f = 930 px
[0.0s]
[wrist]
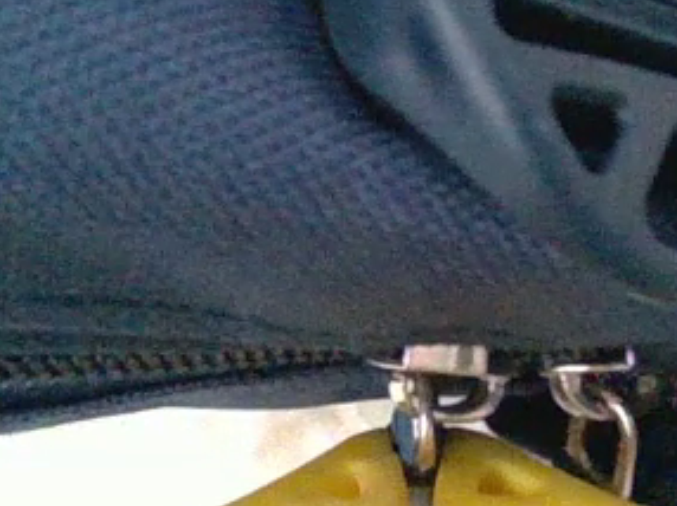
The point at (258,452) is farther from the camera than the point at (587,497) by 15cm.
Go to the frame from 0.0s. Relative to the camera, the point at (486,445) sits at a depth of 9cm.
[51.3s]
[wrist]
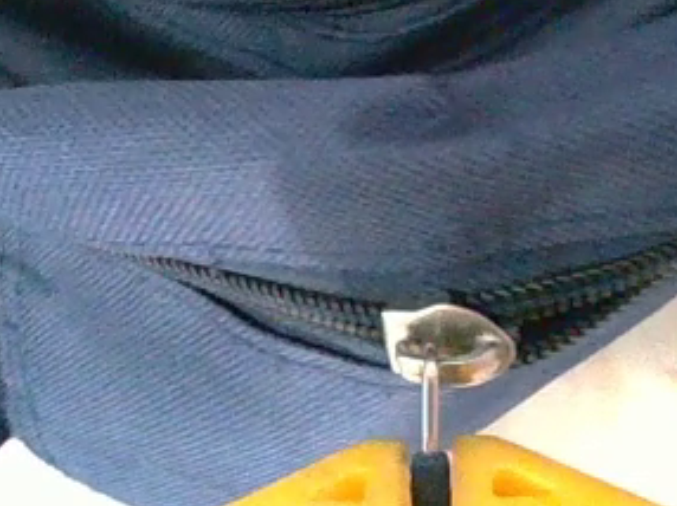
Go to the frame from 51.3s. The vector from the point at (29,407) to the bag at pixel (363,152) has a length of 9cm.
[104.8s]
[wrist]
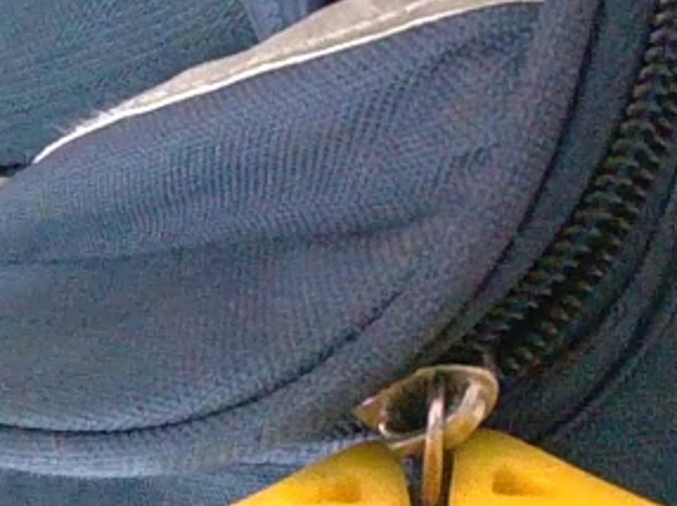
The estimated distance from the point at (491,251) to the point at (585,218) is 1cm.
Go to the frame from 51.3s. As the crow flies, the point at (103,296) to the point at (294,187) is 6cm.
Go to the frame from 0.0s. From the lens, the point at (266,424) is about 23cm away.
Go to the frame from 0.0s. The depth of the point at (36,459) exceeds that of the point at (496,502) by 16cm.
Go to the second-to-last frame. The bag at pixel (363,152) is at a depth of 9cm.
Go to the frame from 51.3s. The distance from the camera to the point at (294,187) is 10cm.
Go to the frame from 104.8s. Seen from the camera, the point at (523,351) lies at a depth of 10cm.
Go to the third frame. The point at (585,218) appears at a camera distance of 10cm.
